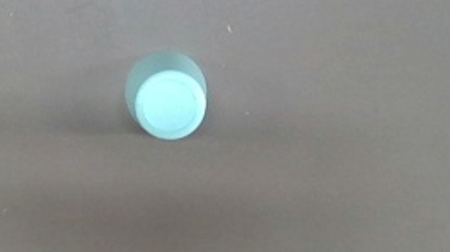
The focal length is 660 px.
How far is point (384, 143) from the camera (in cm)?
61.5
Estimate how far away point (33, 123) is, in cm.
61.0
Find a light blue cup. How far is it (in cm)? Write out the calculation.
Location: (166, 84)
Endpoints: (126, 95), (205, 95)
Size in the image = 205 - 126 = 79 px
Real size: about 6.5 cm
Distance = focal length * real size / size in the image = 660 * 6.5 / 79 = 54.3 cm
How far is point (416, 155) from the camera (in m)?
0.616
